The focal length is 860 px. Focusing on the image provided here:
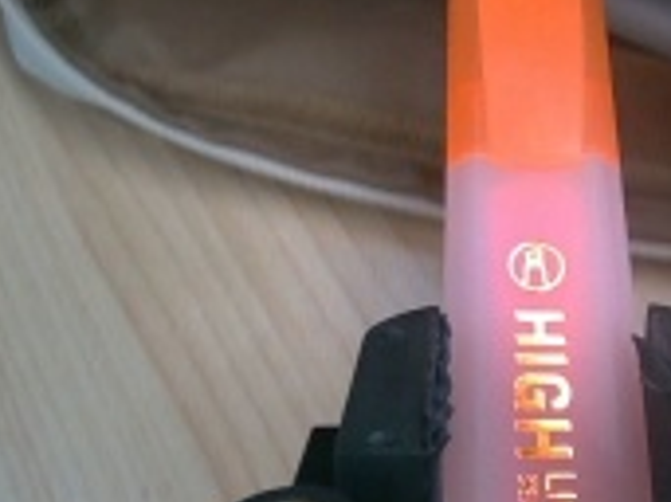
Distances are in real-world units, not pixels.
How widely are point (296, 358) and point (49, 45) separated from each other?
0.077m

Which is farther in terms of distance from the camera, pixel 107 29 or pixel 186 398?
pixel 107 29

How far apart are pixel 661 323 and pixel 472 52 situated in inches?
1.59

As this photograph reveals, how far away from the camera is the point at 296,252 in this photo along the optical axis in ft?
0.557

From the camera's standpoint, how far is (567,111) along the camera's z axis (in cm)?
9.6

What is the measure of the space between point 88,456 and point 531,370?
0.098 meters

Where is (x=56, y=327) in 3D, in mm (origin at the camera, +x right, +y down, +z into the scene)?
(-51, 15, 168)

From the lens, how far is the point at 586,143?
3.69 inches

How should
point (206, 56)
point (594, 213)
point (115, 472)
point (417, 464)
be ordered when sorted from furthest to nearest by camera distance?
point (206, 56) > point (115, 472) > point (594, 213) > point (417, 464)

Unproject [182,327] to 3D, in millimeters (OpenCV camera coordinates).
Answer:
(-28, 15, 165)

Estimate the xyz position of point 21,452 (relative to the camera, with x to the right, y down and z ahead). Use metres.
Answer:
(-0.054, 0.036, 0.156)

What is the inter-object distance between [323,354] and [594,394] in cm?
8.2

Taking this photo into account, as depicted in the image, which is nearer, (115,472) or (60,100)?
(115,472)

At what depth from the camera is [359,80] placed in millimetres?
178

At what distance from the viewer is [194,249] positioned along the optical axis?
0.567ft

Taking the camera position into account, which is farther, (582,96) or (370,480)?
(582,96)

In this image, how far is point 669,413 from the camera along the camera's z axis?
0.075 meters

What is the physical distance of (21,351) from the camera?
0.546 feet

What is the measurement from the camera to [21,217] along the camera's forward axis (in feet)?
0.595

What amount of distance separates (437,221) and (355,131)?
2.4 centimetres

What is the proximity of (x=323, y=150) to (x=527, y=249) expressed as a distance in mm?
85

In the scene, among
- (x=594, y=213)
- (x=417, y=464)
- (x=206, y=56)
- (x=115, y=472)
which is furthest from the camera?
(x=206, y=56)

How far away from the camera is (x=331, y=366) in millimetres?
157
